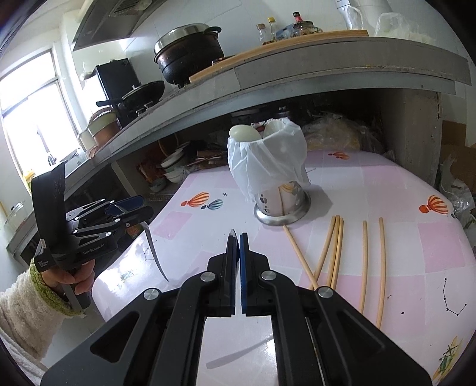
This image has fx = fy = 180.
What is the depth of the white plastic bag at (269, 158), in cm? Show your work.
Actual span ≈ 12.4 cm
Opposite edges: (230, 170), (306, 147)
Span in the image = sqrt((306 - 230)^2 + (170 - 147)^2) = 79 px
Depth = focal length * actual span / span in the image = 180 * 12.4 / 79 = 28.3 cm
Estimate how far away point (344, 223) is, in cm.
27.1
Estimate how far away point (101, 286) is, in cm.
33.2
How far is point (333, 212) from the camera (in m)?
0.302
